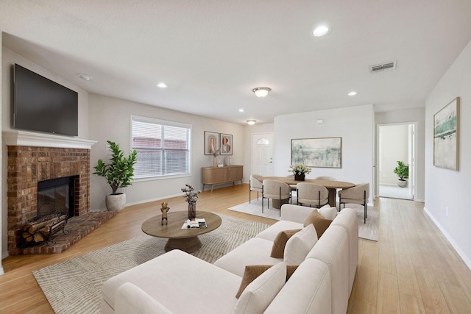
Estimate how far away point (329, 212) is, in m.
2.222
